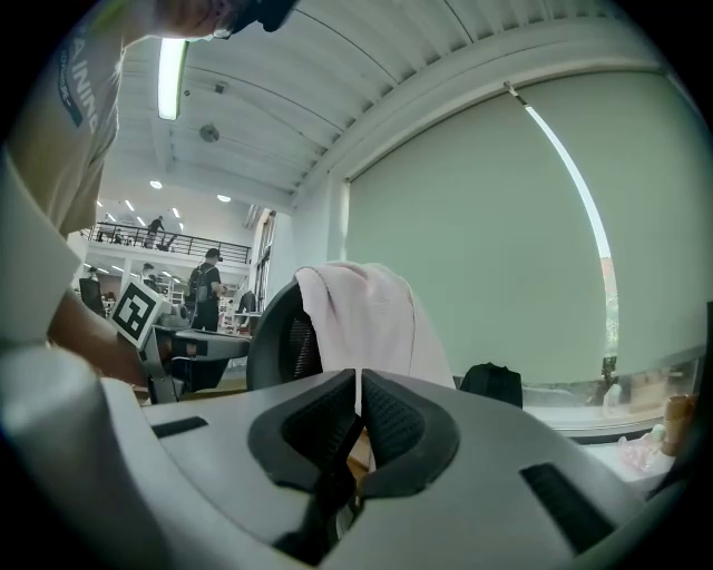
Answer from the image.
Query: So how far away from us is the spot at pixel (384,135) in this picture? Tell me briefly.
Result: Roughly 1.22 metres.
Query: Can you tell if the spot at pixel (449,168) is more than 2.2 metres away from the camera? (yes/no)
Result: no
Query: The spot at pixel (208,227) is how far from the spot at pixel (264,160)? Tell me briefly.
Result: I'd say 6.25 metres.
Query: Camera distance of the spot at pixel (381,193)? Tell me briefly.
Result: It's about 1.39 metres away.
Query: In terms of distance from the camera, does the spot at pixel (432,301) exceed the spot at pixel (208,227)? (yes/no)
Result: no
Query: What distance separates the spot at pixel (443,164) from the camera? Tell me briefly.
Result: Roughly 0.96 metres from the viewpoint.
